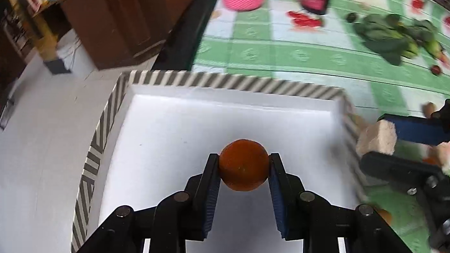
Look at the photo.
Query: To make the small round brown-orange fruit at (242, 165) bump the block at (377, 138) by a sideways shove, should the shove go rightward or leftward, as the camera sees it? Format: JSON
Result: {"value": "rightward"}
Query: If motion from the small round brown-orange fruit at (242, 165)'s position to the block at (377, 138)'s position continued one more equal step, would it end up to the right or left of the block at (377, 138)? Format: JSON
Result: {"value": "right"}
